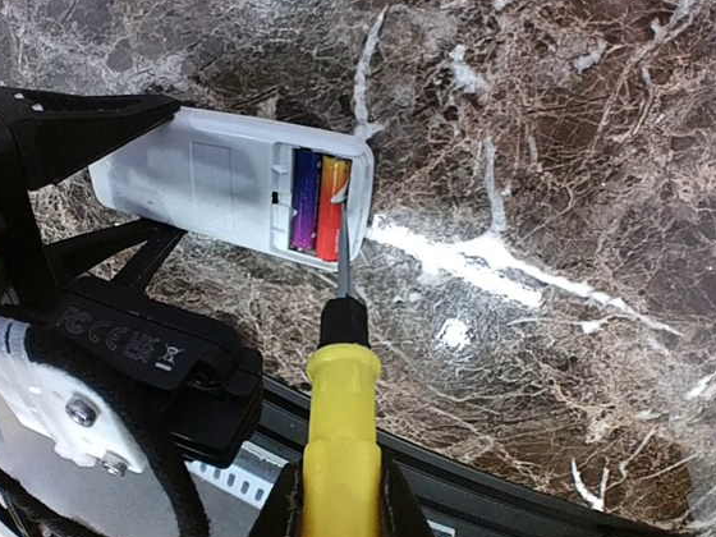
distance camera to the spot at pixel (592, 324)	6.6 inches
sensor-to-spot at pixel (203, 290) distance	8.3 inches
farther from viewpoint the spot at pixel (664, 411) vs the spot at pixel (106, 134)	the spot at pixel (664, 411)
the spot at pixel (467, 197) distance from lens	6.4 inches
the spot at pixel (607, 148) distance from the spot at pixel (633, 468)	6.9 inches
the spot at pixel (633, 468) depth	7.6 inches
